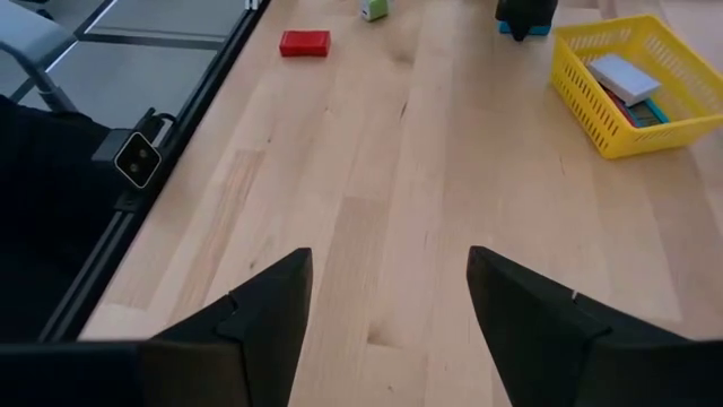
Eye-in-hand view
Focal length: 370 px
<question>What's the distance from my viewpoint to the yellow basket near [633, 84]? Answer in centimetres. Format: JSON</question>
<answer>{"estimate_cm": 37}</answer>
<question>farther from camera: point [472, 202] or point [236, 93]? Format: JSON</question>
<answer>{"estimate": "point [236, 93]"}</answer>
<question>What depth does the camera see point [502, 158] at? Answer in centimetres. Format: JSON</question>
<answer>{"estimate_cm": 37}</answer>
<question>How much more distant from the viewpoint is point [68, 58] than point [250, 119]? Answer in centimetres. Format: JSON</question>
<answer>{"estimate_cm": 152}</answer>
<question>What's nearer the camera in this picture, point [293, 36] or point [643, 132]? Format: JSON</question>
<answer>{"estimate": "point [643, 132]"}</answer>
